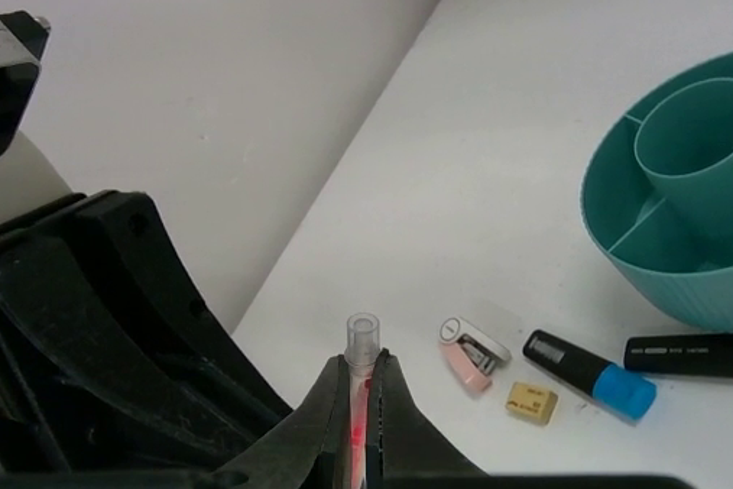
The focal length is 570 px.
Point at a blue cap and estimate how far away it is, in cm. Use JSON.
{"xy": [631, 394], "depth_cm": 35.3}
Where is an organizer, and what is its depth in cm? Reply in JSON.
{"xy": [713, 197], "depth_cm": 28.5}
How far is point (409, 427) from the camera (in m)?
0.09
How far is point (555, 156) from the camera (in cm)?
52.8
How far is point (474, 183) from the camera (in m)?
0.59
